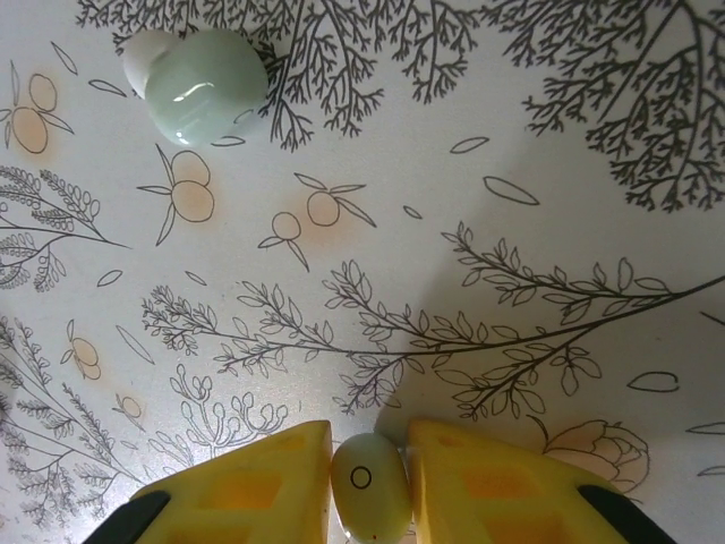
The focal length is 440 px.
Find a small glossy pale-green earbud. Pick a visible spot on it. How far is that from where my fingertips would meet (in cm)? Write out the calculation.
Where the fingertips would meet: at (371, 440), depth ≈ 9.3 cm
Small glossy pale-green earbud: at (368, 493), depth ≈ 8.4 cm
Ahead = object depth − fingertip depth = 8.4 − 9.3 = -0.9 cm
Right of the fingertips ≈ -0.1 cm
Down from the fingertips ≈ 0.7 cm
Straight-line distance = √(ahead² + right² + down²) = √((-0.9)² + (-0.1)² + 0.7²) = 1.1 cm
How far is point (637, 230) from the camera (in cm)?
6.5
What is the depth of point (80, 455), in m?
0.145
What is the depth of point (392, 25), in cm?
6.8
